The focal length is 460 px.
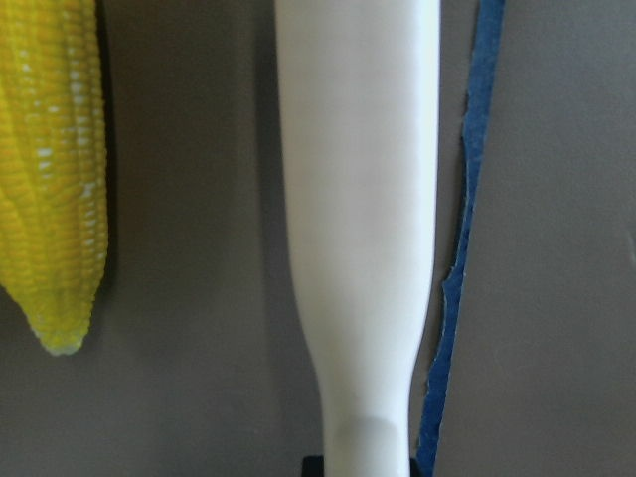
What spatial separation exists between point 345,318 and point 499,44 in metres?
0.133

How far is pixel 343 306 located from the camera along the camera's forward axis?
106 millimetres

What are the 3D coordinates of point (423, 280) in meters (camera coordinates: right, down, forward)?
(0.025, 0.011, 0.112)

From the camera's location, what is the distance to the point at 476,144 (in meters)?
0.188

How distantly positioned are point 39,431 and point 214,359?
0.340 feet

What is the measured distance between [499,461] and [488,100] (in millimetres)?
181

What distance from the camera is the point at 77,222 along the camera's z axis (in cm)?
16.7

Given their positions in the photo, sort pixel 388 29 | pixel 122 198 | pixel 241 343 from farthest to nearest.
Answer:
pixel 241 343
pixel 122 198
pixel 388 29

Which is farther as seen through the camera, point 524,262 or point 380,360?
point 524,262

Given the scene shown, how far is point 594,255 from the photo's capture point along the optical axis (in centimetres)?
20.3

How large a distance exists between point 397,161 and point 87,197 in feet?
0.398

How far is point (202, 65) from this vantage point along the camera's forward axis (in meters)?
0.181

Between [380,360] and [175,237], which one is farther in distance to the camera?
[175,237]

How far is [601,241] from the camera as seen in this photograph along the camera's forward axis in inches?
7.90

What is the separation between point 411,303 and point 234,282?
0.384ft

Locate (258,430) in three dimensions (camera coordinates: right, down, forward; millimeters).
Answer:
(-31, 99, 234)

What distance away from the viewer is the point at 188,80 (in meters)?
0.183

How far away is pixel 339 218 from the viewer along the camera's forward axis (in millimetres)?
104

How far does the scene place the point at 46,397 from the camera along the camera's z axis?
0.229m

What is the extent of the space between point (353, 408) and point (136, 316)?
141 millimetres

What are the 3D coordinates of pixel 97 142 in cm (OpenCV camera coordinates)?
(-8.1, -3.5, 16.9)

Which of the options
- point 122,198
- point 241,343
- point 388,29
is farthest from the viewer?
point 241,343

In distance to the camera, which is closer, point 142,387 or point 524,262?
point 524,262
